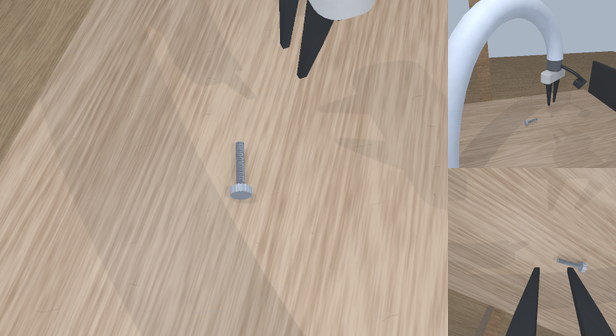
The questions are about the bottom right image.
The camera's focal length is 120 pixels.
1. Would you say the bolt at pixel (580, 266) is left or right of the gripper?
right
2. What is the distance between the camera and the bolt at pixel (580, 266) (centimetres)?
around 27.2 cm
